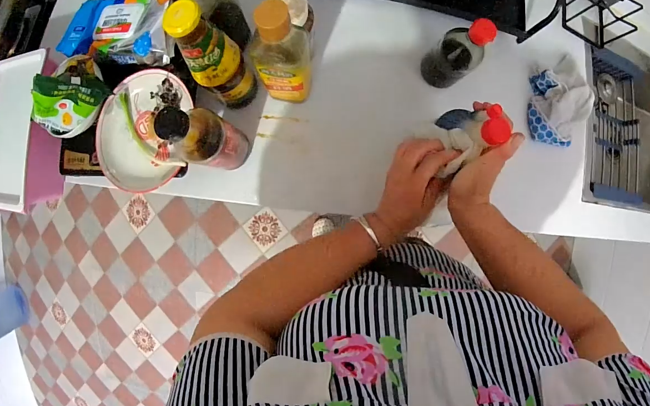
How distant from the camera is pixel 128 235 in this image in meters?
1.402

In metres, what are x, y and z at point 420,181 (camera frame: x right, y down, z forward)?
(0.114, -0.026, 0.398)

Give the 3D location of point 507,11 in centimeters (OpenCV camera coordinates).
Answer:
(32.5, -37.1, 50.2)

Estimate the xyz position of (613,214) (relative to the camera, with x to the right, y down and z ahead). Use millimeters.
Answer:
(643, 28, 566)

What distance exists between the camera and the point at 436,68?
1.507 feet

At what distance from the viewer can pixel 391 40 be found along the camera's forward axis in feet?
1.744

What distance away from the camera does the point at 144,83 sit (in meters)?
0.446

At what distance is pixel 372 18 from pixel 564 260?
160.8 cm

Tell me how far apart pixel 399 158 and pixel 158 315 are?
1.419 meters

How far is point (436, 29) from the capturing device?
1.736 feet

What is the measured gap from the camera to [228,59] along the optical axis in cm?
37.3

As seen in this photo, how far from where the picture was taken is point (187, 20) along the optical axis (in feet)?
0.881

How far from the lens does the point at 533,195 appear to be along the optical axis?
57.2cm

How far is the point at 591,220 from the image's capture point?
55.9cm
